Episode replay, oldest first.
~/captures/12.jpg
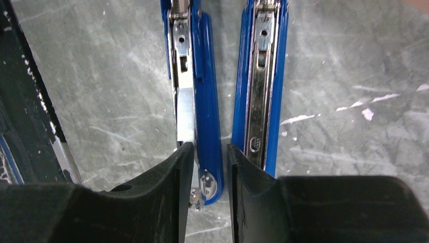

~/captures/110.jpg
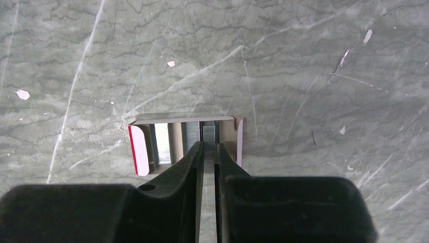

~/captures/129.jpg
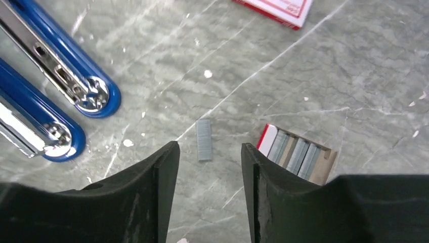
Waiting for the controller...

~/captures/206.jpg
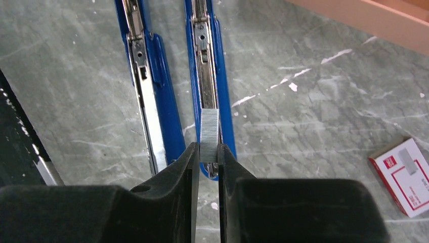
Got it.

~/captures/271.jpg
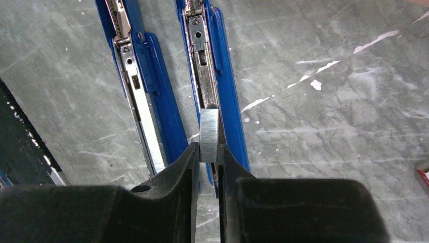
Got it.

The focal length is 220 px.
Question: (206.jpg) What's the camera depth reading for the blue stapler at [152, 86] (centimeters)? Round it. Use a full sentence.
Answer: Relative to the camera, the blue stapler at [152, 86] sits at a depth of 19 cm.

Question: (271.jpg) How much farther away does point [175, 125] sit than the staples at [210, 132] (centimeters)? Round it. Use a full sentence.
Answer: Along the optical axis, point [175, 125] lies beyond the staples at [210, 132] by 4 cm.

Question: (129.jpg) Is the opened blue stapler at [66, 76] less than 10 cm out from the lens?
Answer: nope

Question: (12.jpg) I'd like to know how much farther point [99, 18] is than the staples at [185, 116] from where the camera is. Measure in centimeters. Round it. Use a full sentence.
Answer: The additional distance from the camera to point [99, 18], beyond the staples at [185, 116], is 3 cm.

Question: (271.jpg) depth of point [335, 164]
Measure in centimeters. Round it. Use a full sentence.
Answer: The distance from the camera to point [335, 164] is 18 cm.

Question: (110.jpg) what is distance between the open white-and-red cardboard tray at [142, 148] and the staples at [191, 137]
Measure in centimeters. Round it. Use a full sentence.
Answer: The direct distance between the open white-and-red cardboard tray at [142, 148] and the staples at [191, 137] works out to 3 cm.

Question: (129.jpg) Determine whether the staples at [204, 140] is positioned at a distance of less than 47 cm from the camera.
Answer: yep

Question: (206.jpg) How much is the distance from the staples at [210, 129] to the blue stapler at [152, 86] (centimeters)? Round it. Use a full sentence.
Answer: The distance separating the staples at [210, 129] and the blue stapler at [152, 86] is roughly 7 cm.

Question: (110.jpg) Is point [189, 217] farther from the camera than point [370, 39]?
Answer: nope

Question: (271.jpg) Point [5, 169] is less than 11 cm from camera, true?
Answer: nope

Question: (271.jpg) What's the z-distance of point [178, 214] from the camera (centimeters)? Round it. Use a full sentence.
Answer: From the lens, point [178, 214] is about 6 cm away.

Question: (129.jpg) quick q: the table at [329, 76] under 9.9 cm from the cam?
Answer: nope

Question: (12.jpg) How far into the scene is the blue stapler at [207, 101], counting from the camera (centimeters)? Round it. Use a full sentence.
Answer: Measured from the camera, the blue stapler at [207, 101] is 17 cm away.

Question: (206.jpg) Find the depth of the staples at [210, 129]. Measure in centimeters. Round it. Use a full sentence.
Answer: Looking through the camera, the staples at [210, 129] are about 15 cm away.

